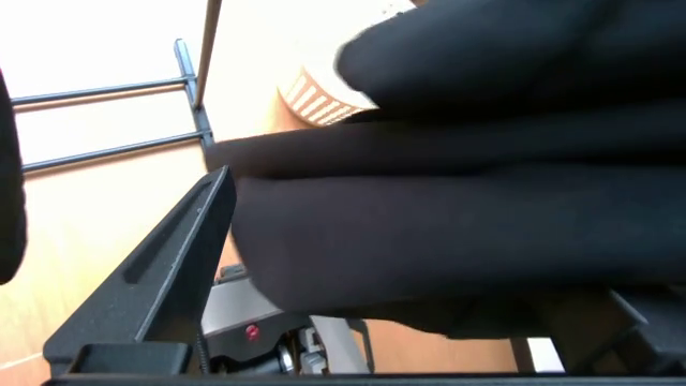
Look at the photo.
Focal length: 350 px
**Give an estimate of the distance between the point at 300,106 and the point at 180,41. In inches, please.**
That's roughly 14.9 in.

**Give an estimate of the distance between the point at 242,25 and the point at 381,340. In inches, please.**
That's roughly 44.8 in.

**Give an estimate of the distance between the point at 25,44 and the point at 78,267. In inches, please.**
That's roughly 22.5 in.

